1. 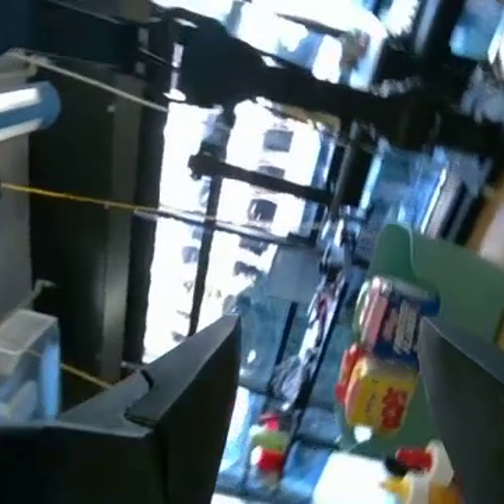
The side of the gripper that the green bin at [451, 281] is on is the right.
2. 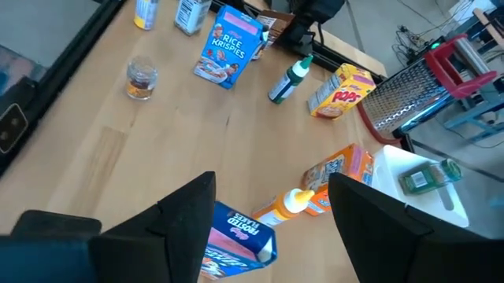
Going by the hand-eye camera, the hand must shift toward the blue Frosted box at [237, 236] down.
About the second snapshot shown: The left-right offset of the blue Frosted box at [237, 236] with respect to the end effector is 2 centimetres to the left.
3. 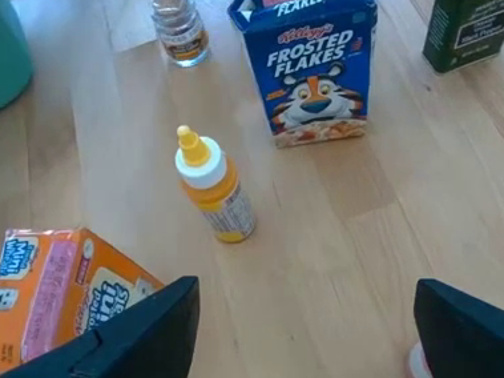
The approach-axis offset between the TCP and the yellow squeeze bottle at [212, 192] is 15 centimetres.
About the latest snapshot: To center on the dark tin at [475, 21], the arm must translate right.
